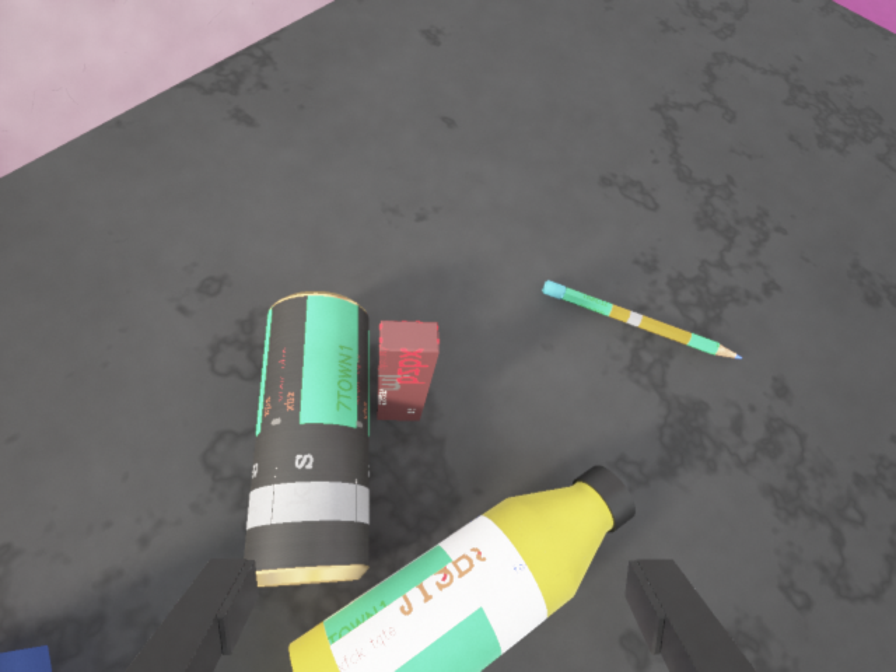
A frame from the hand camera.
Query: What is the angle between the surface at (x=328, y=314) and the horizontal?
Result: 15 degrees
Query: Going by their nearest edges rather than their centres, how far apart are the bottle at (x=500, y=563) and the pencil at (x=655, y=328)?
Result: 10.9 centimeters
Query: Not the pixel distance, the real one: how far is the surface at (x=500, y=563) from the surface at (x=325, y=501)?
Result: 7.7 centimeters
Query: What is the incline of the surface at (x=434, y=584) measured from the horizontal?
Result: 32 degrees
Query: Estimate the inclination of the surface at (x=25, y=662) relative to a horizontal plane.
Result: 90 degrees
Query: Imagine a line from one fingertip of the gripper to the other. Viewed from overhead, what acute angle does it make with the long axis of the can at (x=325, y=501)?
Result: 86 degrees
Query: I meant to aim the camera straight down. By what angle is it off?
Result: 28 degrees
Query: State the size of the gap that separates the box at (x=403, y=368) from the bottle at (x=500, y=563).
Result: 6.1 centimeters
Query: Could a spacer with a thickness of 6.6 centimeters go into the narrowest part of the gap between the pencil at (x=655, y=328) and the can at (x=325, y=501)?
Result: Yes
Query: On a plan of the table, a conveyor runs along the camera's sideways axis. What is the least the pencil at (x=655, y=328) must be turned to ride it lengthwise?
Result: 19 degrees
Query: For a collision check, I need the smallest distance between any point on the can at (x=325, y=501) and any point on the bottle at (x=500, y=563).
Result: 0.6 centimeters
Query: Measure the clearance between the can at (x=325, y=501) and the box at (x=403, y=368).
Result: 0.5 centimeters
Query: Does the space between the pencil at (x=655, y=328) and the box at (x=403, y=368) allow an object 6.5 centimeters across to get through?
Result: Yes
